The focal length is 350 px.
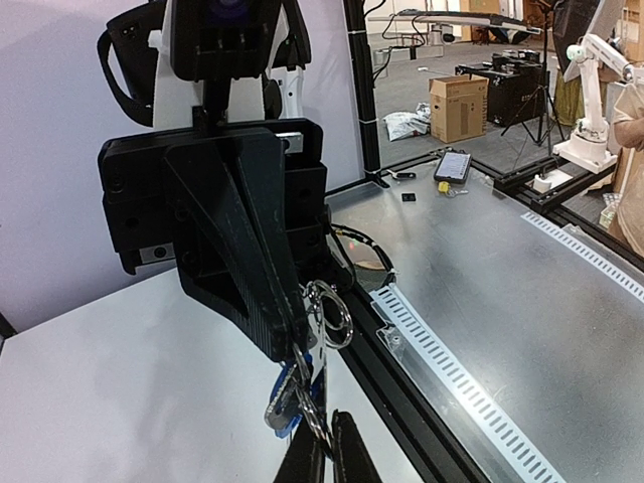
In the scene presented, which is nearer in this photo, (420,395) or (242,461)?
(242,461)

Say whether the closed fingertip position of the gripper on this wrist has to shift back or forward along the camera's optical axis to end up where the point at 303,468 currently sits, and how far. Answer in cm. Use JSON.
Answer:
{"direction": "back", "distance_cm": 2.9}

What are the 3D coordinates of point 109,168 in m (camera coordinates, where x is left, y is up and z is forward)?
(0.076, 0.028, 0.110)

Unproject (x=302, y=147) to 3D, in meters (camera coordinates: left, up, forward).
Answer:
(0.007, 0.045, 0.157)

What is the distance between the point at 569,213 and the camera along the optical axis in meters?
0.60

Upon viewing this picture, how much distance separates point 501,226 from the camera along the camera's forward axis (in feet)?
2.00

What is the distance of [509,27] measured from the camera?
1.713 feet

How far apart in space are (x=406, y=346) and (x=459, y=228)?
0.29 meters

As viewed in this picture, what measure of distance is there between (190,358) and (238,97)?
0.45 meters

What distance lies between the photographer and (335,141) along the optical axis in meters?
0.75

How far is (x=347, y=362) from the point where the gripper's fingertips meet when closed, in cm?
36.9

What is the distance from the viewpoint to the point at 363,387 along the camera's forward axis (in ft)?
1.34

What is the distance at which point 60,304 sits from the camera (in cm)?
65.1

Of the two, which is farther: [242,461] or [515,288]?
[515,288]

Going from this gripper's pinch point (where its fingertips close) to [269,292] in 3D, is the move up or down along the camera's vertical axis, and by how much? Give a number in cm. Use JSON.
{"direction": "up", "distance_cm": 4.1}

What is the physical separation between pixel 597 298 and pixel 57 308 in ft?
3.57

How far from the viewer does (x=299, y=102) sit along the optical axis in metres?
0.46

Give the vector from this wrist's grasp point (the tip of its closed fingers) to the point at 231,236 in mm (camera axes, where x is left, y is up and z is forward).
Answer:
(27, 56, 5)

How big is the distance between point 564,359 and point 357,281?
34.5cm

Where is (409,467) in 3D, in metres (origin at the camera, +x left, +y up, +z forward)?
(-0.101, -0.245, 0.315)

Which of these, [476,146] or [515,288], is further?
[476,146]

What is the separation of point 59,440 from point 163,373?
218 mm

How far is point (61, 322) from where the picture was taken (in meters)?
0.59

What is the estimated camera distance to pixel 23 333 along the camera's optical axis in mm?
578

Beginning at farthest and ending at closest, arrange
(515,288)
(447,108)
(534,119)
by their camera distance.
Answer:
1. (534,119)
2. (447,108)
3. (515,288)

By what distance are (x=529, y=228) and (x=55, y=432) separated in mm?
917

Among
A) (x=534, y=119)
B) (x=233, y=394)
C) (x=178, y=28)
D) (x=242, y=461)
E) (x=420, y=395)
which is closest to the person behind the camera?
(x=178, y=28)
